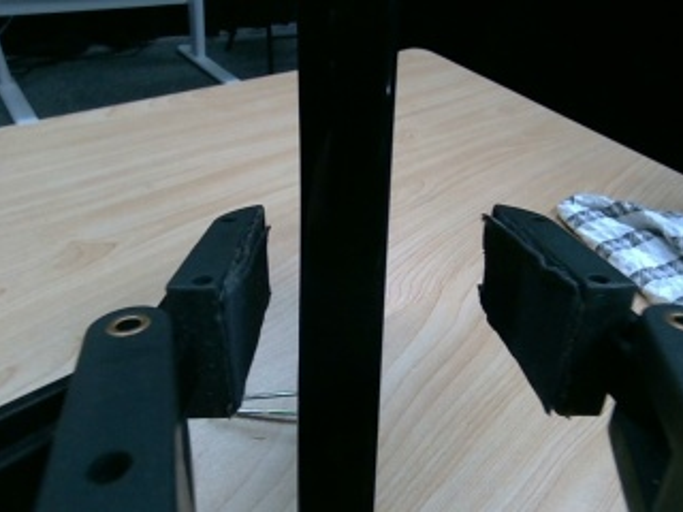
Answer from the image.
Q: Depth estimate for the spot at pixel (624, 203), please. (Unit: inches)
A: 15.3 in from the camera.
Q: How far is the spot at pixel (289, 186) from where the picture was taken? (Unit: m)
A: About 0.385 m from the camera.
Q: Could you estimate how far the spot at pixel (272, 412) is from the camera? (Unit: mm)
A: Roughly 238 mm from the viewpoint.
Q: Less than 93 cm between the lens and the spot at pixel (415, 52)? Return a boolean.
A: true
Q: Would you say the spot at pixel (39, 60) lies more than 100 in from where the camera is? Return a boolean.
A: false
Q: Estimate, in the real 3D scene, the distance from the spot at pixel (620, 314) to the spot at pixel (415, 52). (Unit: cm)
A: Estimated: 68.9 cm.
